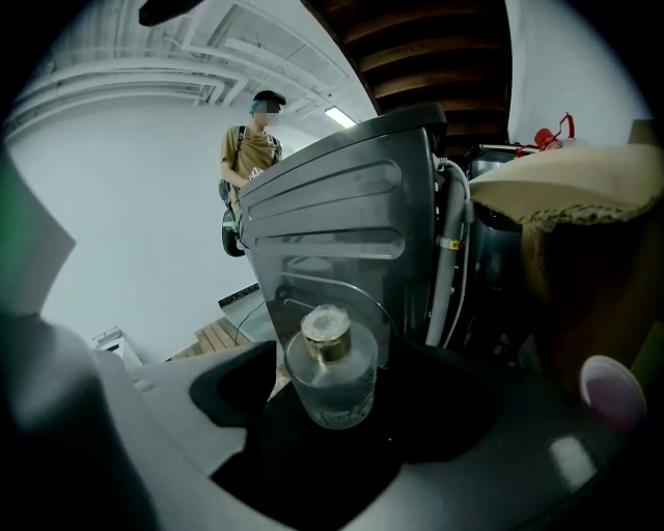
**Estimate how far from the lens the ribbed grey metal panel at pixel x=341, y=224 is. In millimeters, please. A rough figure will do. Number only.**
261

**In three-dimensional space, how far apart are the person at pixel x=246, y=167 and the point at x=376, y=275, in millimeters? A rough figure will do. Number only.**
1038

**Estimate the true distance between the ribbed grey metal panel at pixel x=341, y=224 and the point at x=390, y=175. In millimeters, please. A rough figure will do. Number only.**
109

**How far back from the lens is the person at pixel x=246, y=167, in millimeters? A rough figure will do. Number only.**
817

